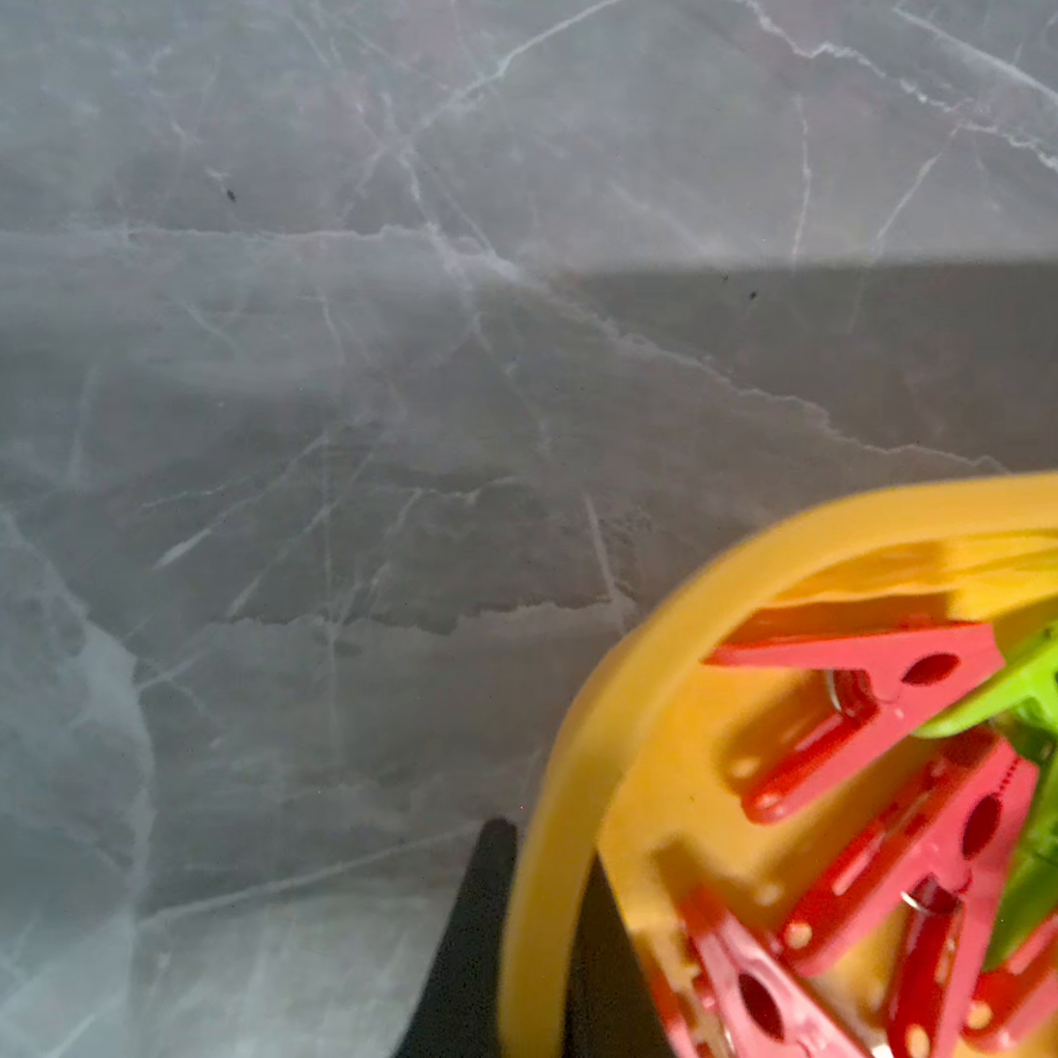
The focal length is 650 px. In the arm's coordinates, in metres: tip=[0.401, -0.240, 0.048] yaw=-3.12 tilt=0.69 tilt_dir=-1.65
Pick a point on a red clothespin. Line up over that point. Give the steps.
Red clothespin: pixel (898, 674)
Spot straight below the gripper: (545, 847)
Gap right in the image ≈ 0.059 m
Gap up in the image ≈ 0.022 m
Image right, in the arm's axes = (cos(yaw), sin(yaw)) = (cos(-3.12), sin(-3.12)) = (-1.000, -0.022)
Image up, in the arm's axes = (-sin(yaw), cos(yaw)) = (0.022, -1.000)
Move = gap right × image right + gap up × image up = 0.059 × (-1.000, -0.022) + 0.022 × (0.022, -1.000) = (-0.059, -0.023) m
Target = tip + move = (0.401, -0.240) + (-0.059, -0.023) = (0.342, -0.263) m
Distance to move = √((-0.059)² + (-0.023)²) = 0.063 m
Lined up before the move (within 0.02 m)? 0.063 ≥ 0.02, so no
